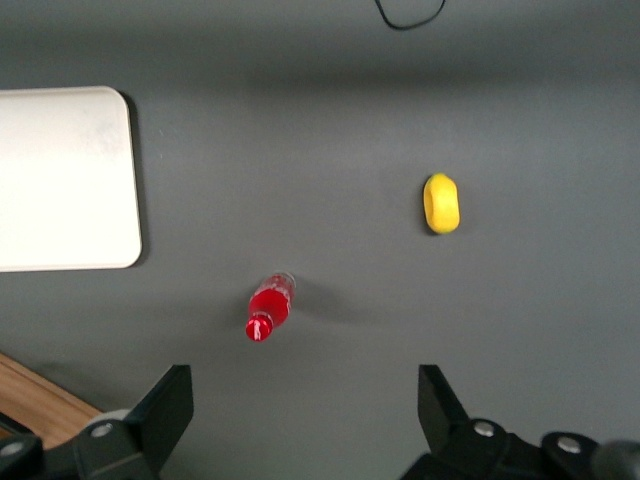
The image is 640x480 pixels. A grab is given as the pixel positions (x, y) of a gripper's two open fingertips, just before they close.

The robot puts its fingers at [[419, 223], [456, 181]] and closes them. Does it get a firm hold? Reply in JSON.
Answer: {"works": true}

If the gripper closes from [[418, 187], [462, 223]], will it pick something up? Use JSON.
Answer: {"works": true}

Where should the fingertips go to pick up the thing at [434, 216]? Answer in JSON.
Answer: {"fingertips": [[419, 206], [459, 200]]}

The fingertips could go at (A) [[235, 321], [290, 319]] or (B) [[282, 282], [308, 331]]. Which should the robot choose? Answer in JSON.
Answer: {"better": "A", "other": "misses"}

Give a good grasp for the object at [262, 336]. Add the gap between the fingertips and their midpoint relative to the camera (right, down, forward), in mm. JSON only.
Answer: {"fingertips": [[232, 310], [294, 319]], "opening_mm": 71, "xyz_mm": [-71, 86, 445]}

